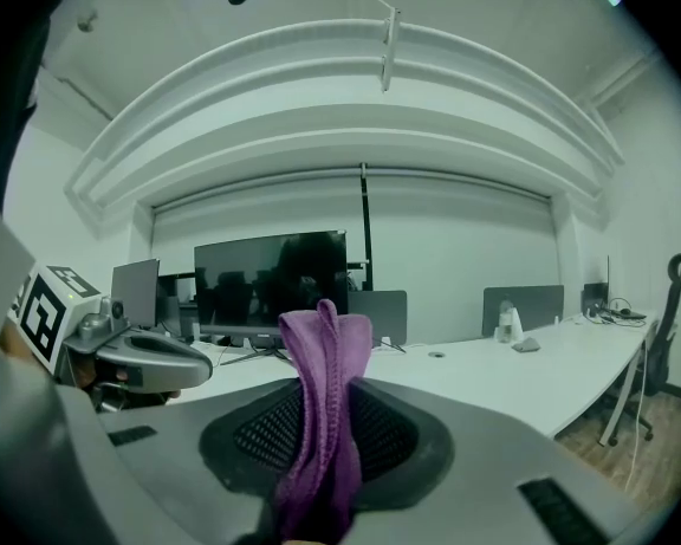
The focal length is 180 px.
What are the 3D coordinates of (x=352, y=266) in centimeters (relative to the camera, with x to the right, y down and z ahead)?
(7.3, -3.5, 105.0)

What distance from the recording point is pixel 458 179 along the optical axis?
1047mm

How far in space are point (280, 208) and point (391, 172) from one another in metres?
0.73

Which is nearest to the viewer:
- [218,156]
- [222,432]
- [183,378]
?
[222,432]

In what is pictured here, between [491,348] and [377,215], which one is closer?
[491,348]

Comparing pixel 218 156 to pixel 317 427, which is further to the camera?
pixel 218 156

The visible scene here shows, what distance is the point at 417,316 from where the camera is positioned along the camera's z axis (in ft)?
3.28

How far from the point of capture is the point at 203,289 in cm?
60.0

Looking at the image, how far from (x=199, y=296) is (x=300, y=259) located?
455 mm

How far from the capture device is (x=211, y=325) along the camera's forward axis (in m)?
0.59

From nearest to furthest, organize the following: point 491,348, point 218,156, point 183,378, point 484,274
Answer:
point 183,378 → point 491,348 → point 218,156 → point 484,274

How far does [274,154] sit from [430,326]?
135.2cm

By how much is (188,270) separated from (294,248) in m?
1.02

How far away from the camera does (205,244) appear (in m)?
1.04

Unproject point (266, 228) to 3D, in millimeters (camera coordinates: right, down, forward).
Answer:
(-454, -276, 1048)

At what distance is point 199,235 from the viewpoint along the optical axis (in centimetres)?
104.9

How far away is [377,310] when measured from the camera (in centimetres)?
71.5

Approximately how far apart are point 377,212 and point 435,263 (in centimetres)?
46.5

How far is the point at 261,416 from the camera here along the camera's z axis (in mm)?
56

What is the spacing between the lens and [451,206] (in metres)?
1.05

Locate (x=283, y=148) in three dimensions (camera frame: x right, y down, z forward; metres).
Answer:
(-0.309, -0.695, 0.869)

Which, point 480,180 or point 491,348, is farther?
point 480,180

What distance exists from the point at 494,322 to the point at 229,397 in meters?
1.03
